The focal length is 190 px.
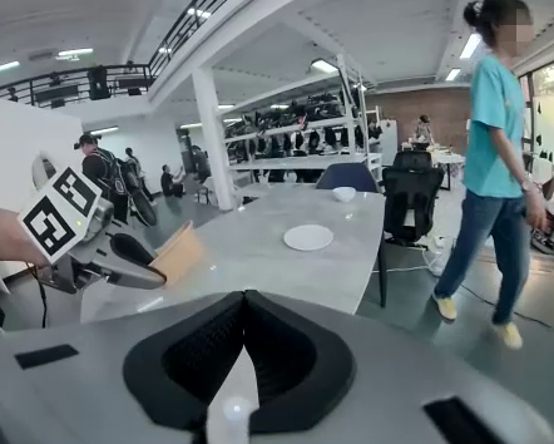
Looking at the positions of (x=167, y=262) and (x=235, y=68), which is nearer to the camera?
(x=167, y=262)

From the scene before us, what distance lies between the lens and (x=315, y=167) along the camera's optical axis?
1984 millimetres

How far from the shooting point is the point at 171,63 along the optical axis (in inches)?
92.40

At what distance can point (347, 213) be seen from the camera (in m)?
0.760

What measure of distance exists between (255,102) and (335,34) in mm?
1944

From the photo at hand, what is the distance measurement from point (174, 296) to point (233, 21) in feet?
9.221

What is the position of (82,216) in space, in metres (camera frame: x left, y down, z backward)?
(0.199, 0.001, -0.136)

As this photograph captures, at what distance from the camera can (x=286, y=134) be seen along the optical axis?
2.657m

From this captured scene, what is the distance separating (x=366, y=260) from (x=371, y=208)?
35.7cm

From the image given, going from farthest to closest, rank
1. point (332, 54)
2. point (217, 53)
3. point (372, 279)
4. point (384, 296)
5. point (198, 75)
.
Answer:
point (332, 54) > point (198, 75) > point (217, 53) > point (372, 279) > point (384, 296)

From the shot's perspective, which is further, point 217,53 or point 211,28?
point 217,53

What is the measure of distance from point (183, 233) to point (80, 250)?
0.435 feet

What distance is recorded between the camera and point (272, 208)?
3.089 feet

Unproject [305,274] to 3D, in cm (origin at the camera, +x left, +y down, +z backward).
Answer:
(-7.1, 12.9, -47.5)

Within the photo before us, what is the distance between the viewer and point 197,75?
2.270 meters

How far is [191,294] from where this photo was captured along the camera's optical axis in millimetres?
443

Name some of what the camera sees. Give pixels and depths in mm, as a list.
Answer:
- container (174, 253): 238 mm

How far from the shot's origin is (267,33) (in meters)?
1.997
